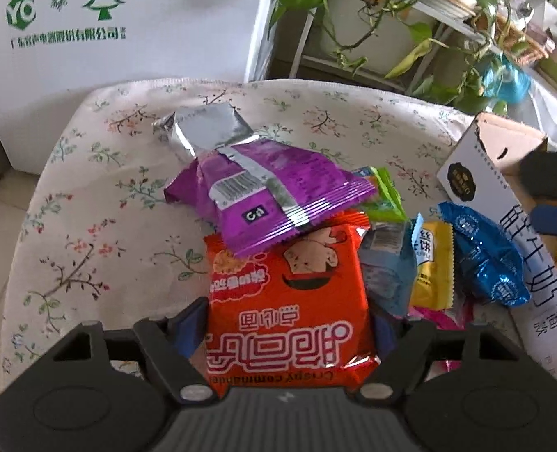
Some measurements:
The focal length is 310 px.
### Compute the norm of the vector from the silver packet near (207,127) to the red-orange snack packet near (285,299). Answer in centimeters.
16.2

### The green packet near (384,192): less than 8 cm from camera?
No

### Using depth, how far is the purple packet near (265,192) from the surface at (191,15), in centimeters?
25.0

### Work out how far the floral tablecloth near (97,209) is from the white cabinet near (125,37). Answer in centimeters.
23.3

